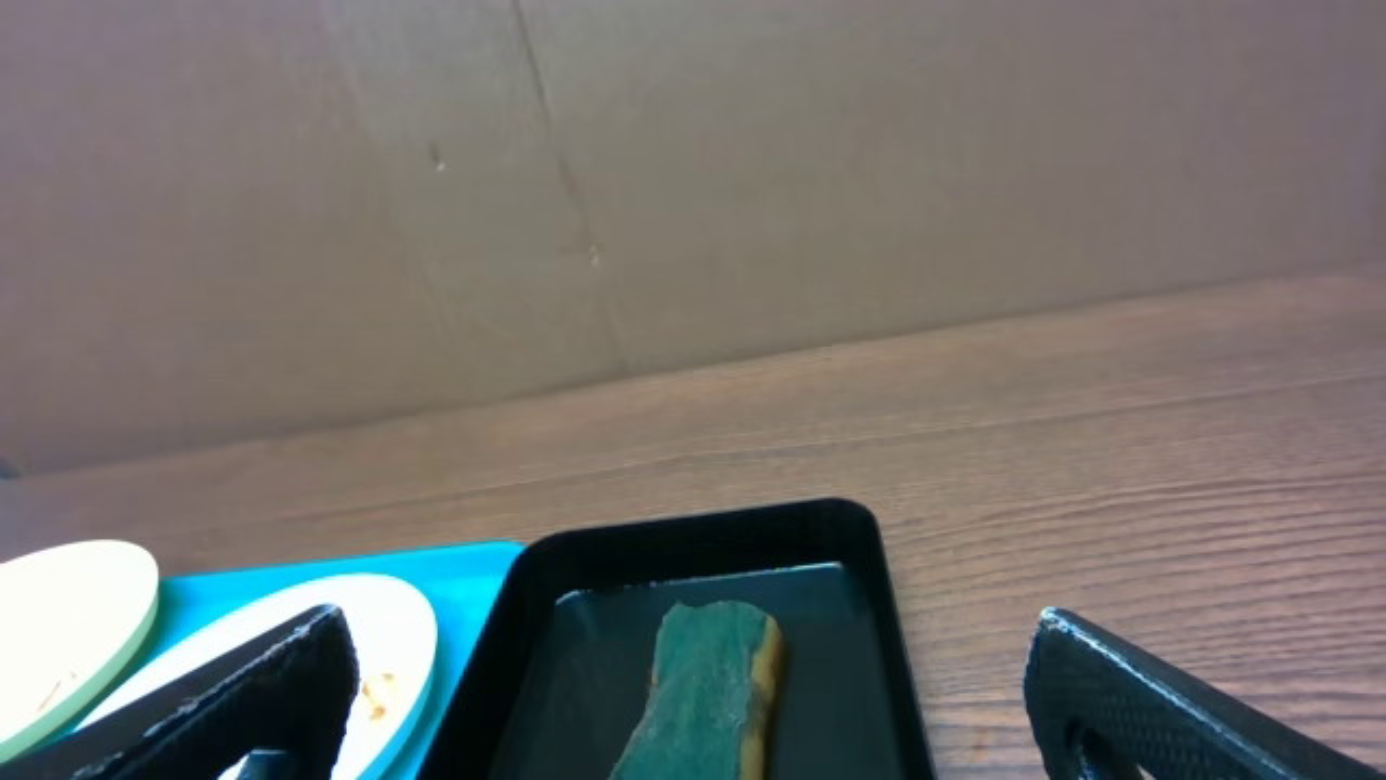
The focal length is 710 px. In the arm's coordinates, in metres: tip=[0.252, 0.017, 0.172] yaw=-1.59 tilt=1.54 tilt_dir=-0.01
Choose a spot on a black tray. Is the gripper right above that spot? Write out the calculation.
Black tray: at (546, 705)
Going straight down, the gripper lands: below the picture
Offset right in the picture: about -0.107 m
Offset up in the picture: about 0.153 m
Picture right, in the arm's axes = (cos(yaw), sin(yaw)) = (cos(-1.59), sin(-1.59)) = (-0.019, -1.000)
Picture up, in the arm's axes = (-sin(yaw), cos(yaw)) = (1.000, -0.019)
Move = offset right * picture right + offset up * picture up = -0.107 * (-0.019, -1.000) + 0.153 * (1.000, -0.019) = (0.155, 0.104) m
New position = tip + move = (0.252, 0.017) + (0.155, 0.104) = (0.407, 0.121) m
Distance to move = sqrt(0.155^2 + 0.104^2) = 0.187 m
Lined up (within 0.02 m)? 0.187 >= 0.02, so no
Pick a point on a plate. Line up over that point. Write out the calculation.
Plate: at (386, 609)
Going straight down, the gripper lands: below the picture
Offset right in the picture: about -0.210 m
Offset up in the picture: about 0.222 m
Picture right, in the arm's axes = (cos(yaw), sin(yaw)) = (cos(-1.59), sin(-1.59)) = (-0.019, -1.000)
Picture up, in the arm's axes = (-sin(yaw), cos(yaw)) = (1.000, -0.019)
Move = offset right * picture right + offset up * picture up = -0.210 * (-0.019, -1.000) + 0.222 * (1.000, -0.019) = (0.226, 0.206) m
New position = tip + move = (0.252, 0.017) + (0.226, 0.206) = (0.478, 0.223) m
Distance to move = sqrt(0.226^2 + 0.206^2) = 0.306 m
Lined up already (within 0.02 m)? 0.306 >= 0.02, so no
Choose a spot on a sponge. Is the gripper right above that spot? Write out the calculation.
Sponge: at (720, 642)
Going straight down, the gripper lands: below the picture
Offset right in the picture: about -0.022 m
Offset up in the picture: about 0.152 m
Picture right, in the arm's axes = (cos(yaw), sin(yaw)) = (cos(-1.59), sin(-1.59)) = (-0.019, -1.000)
Picture up, in the arm's axes = (-sin(yaw), cos(yaw)) = (1.000, -0.019)
Move = offset right * picture right + offset up * picture up = -0.022 * (-0.019, -1.000) + 0.152 * (1.000, -0.019) = (0.152, 0.019) m
New position = tip + move = (0.252, 0.017) + (0.152, 0.019) = (0.404, 0.036) m
Distance to move = sqrt(0.152^2 + 0.019^2) = 0.153 m
Lined up (within 0.02 m)? 0.153 >= 0.02, so no
